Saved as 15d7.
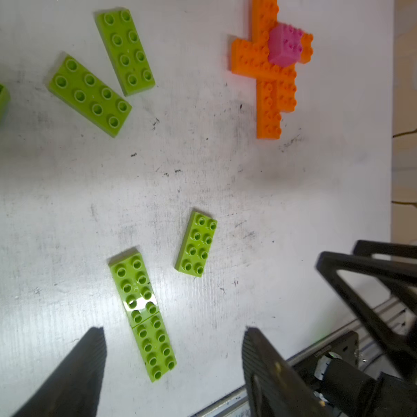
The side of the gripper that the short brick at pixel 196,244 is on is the right.
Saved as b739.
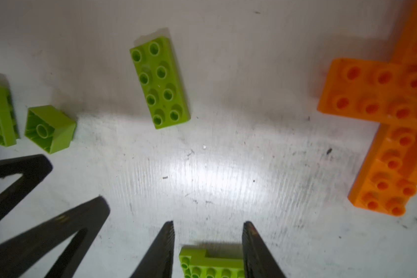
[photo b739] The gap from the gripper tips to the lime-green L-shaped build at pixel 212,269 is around 114 mm.
